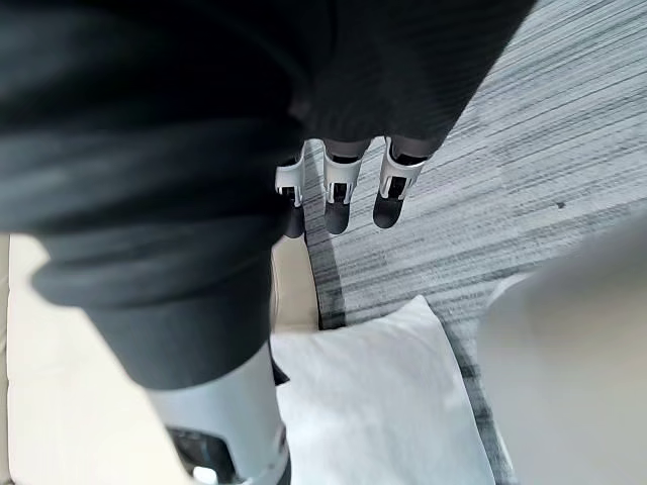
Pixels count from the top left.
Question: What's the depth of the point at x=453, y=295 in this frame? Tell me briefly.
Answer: Looks like 526 millimetres.

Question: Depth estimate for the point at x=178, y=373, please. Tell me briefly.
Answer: About 58 millimetres from the camera.

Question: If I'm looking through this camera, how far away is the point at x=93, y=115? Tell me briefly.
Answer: Somewhere near 41 millimetres.

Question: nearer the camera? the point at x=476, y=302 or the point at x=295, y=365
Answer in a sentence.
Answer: I'd say the point at x=295, y=365.

